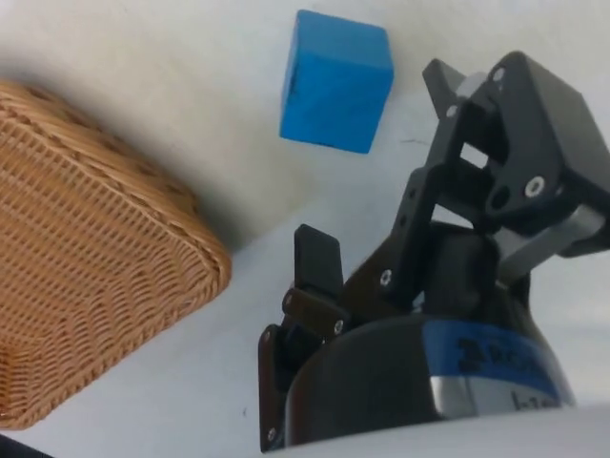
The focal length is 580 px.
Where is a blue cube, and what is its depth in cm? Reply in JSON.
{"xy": [336, 80], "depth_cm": 28.0}
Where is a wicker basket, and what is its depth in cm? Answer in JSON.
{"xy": [86, 239], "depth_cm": 40.0}
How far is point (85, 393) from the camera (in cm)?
55.7
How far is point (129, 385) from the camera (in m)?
0.548
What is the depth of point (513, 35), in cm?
31.7
